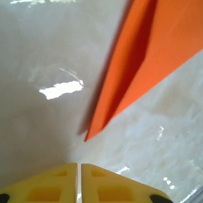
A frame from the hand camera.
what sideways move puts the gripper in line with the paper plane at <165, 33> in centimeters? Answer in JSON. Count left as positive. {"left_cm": -4.2}
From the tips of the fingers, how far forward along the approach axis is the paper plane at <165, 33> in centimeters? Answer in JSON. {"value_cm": 3.6}
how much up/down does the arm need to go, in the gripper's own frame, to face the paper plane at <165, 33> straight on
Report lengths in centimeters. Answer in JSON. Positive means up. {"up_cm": 5.6}
